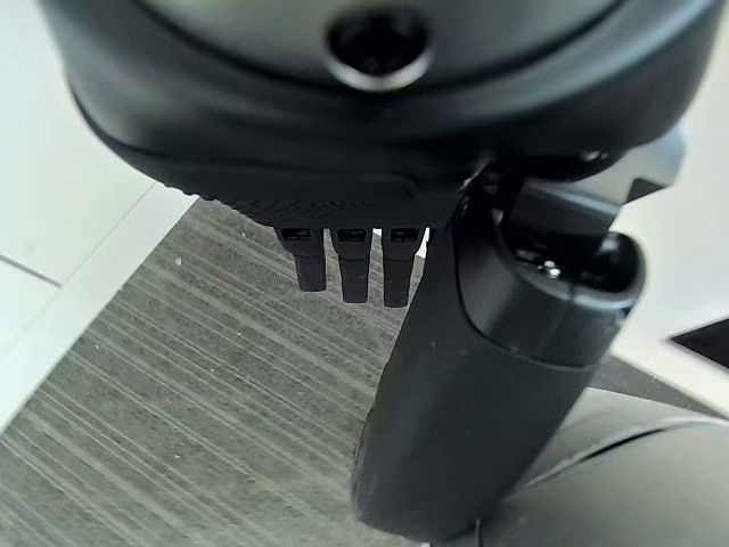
**Given the spot at pixel (353, 396) and the spot at pixel (439, 437), return the one closer to the camera.**
spot at pixel (439, 437)

**From where this photo was taken, how far away is the spot at pixel (329, 509)? Use cm. Number only.**
51

**What's the camera's distance to the spot at pixel (629, 383)? Use cm. Number only.**
56

**Of the spot at pixel (240, 432) and the spot at pixel (594, 186), is the latter farther from the camera?**
No.

**How far away from the viewer does the spot at pixel (91, 299) sit? Use cm. Number only.**
56

**Measure how far the spot at pixel (329, 509) and the spot at pixel (439, 437) are from each other. Use cm. Number only.**
53

